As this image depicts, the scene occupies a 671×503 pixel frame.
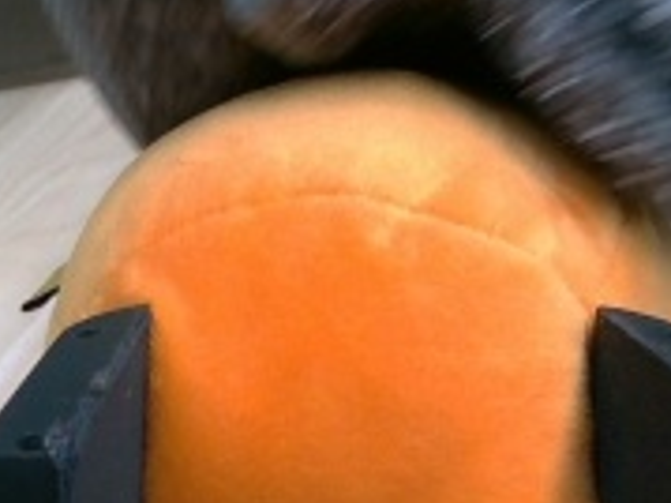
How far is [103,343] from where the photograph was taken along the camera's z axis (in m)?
0.084

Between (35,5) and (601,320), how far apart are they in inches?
11.81

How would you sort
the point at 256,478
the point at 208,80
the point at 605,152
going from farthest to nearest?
the point at 208,80
the point at 605,152
the point at 256,478

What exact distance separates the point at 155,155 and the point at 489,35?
4.8 cm

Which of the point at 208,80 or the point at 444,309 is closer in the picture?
the point at 444,309

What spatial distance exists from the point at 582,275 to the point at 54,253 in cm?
18.5

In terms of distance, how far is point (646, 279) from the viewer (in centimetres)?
10.0

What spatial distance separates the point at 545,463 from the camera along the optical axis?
0.090 meters

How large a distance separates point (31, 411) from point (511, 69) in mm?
76

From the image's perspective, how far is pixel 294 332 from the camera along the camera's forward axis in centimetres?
9.0

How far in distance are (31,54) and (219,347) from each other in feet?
0.825

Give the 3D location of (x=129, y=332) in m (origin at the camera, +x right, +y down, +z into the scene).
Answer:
(-0.022, 0.009, 0.087)

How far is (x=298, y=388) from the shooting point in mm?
90

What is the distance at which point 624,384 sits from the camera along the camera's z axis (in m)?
0.088

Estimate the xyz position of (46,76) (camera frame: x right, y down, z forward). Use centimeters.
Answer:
(-10.7, -6.4, 30.1)

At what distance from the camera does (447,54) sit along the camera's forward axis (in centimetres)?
12.5

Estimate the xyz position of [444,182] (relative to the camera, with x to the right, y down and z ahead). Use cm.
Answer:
(1.2, -0.8, 9.1)

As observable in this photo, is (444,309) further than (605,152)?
No

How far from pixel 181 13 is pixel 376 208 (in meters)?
0.057

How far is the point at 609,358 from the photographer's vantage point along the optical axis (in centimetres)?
9.1

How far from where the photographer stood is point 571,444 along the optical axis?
0.091 metres

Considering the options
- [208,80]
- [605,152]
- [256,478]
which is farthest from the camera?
[208,80]
